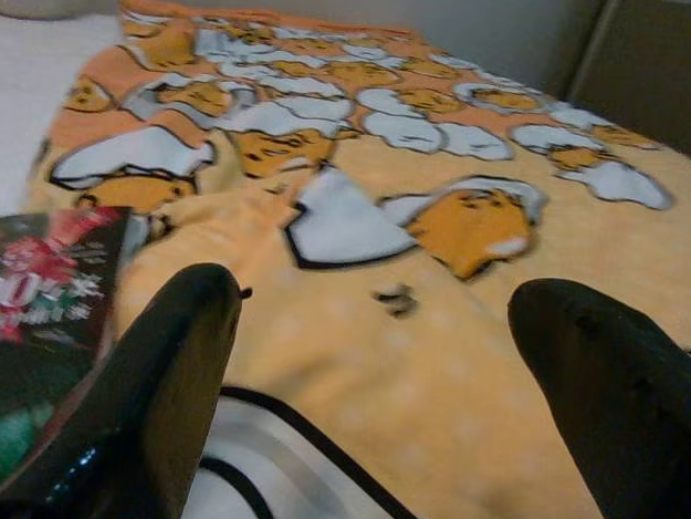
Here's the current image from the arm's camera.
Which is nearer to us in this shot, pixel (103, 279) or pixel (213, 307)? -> Pixel (213, 307) is closest.
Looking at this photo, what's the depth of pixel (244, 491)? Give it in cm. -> About 18.0 centimetres.
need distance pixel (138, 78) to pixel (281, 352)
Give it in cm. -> 57.9 centimetres
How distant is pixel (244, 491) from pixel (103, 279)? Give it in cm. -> Around 15.1 centimetres.
